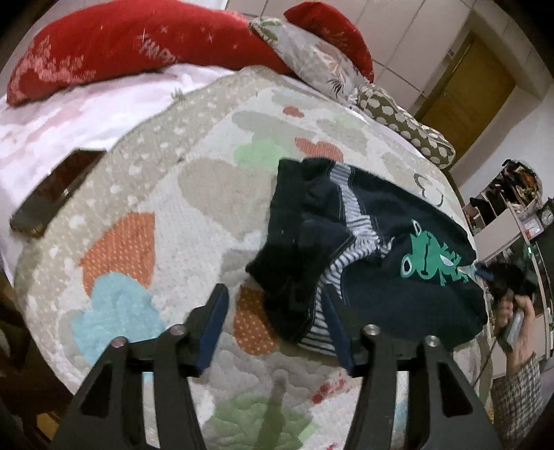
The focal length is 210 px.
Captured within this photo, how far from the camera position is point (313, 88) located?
56.6 cm

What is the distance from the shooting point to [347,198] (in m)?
0.26

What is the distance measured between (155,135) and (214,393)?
0.993 feet

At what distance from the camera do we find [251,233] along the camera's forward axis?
0.21 meters

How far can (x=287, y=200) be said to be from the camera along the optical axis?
21.5 cm

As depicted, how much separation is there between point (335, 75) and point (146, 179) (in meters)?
0.61

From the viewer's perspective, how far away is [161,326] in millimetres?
133

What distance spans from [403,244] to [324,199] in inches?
4.84

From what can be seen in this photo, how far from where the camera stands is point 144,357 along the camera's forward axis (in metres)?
0.06

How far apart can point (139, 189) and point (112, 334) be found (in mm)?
149

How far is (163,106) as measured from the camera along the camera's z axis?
290 mm

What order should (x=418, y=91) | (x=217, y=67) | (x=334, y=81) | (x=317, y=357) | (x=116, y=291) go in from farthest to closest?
(x=418, y=91) → (x=334, y=81) → (x=217, y=67) → (x=317, y=357) → (x=116, y=291)

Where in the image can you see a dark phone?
(55, 190)

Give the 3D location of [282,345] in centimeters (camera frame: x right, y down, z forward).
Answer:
(0.6, 9.1, 15.5)

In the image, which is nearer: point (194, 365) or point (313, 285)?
point (194, 365)

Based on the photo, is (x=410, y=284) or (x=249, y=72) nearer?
(x=410, y=284)

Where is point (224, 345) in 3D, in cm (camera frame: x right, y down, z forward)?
(-3.9, 8.7, 14.3)

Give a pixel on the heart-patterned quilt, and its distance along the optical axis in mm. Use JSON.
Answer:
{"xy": [194, 193], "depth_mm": 212}

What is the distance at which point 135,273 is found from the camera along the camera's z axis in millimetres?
143
